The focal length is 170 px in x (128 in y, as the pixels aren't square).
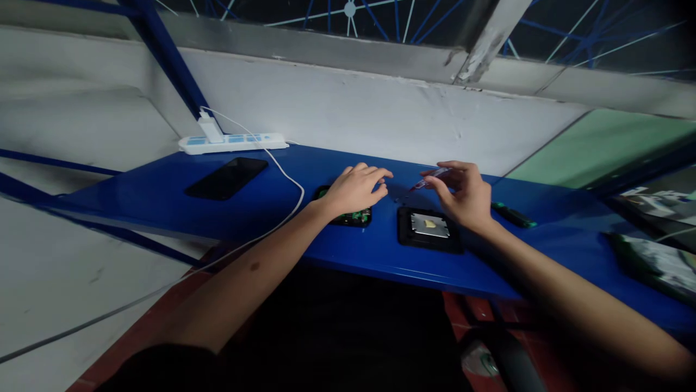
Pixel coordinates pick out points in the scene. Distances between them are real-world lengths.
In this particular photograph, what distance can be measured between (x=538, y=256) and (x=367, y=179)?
260 millimetres

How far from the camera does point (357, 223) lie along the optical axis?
0.290m

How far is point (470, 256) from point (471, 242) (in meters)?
0.031

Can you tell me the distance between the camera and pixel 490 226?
23.9 centimetres

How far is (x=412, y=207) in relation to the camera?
0.345 m

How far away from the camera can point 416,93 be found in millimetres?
367

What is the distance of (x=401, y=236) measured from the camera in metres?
0.283

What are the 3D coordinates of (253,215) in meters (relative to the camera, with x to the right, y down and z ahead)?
(-0.177, 0.049, 0.296)

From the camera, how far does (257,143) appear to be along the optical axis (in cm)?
44.6

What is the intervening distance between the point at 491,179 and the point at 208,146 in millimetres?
804

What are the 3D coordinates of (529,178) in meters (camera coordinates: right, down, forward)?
(0.508, -0.060, 0.495)

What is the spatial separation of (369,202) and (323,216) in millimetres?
78

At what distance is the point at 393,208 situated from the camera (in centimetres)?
34.0

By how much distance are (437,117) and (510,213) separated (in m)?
0.321

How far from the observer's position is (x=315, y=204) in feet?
0.819

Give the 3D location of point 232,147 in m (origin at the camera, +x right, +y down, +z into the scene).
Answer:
(-0.312, -0.153, 0.430)

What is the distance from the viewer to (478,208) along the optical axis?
0.783 ft
